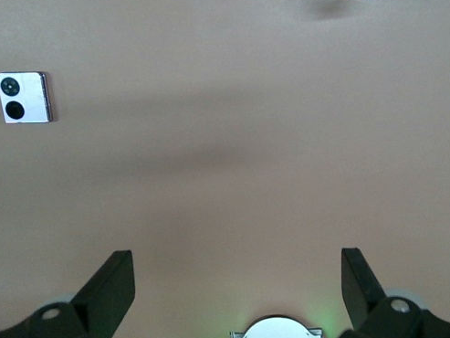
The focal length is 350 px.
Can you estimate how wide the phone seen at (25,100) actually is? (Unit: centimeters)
I'd estimate 8.1 centimeters.

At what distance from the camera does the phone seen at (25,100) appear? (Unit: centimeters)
Depth: 59.0 centimeters.

